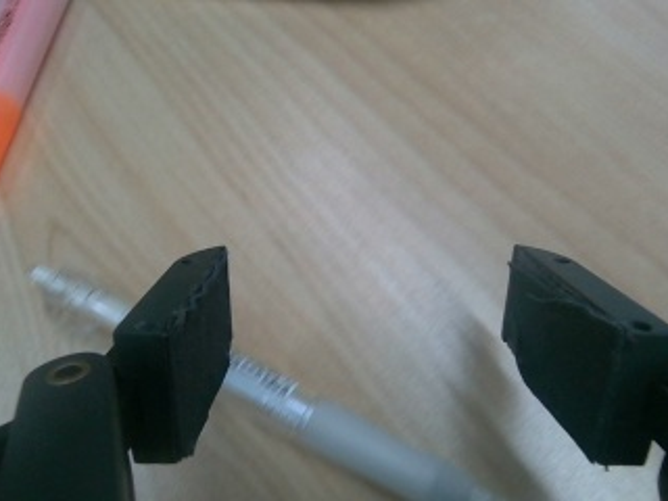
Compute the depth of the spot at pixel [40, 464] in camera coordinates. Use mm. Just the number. 48
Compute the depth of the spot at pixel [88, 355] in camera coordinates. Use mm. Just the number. 66
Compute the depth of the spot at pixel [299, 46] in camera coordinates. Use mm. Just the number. 174
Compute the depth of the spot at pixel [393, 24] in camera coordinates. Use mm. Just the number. 175
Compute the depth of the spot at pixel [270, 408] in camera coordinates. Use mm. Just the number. 113
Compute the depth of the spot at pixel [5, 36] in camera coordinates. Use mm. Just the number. 173
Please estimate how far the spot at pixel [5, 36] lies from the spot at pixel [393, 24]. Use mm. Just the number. 151
